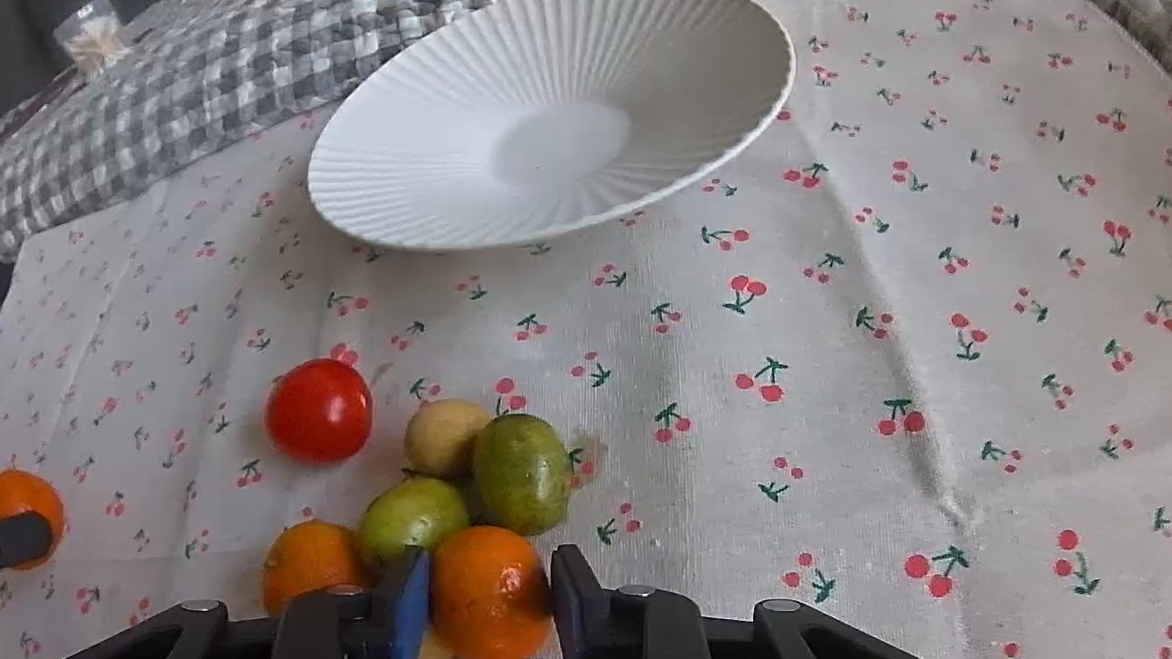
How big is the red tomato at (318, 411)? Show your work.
Actual size ≈ 3.6 cm
Endpoints: (318, 358), (318, 462)
Size in pixels = 462 − 358 = 104 px
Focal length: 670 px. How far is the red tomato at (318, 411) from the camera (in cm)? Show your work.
Depth = focal length × actual size / size in pixels = 670 × 3.6 / 104 = 23.2 cm
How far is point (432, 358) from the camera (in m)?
0.24
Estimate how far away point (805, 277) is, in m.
0.21
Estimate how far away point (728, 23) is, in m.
0.25
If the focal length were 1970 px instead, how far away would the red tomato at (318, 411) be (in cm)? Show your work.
Depth = focal length × actual size / size in pixels = 1970 × 3.6 / 104 = 68.2 cm
